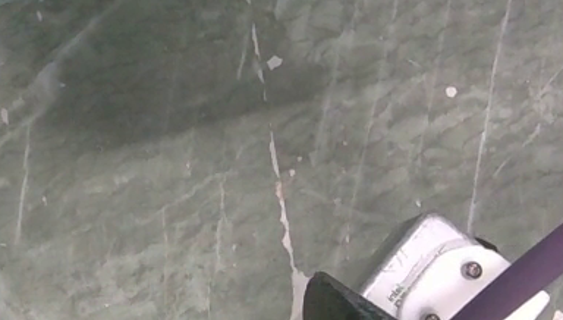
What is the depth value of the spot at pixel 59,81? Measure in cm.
roughly 30.4 cm
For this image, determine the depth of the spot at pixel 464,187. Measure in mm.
roughly 398 mm
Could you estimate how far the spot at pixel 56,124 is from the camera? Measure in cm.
roughly 30.3 cm
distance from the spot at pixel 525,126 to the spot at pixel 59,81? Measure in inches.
roughly 11.0 in
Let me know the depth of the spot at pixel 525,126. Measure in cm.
roughly 41.7 cm
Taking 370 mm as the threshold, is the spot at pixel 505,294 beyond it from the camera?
no
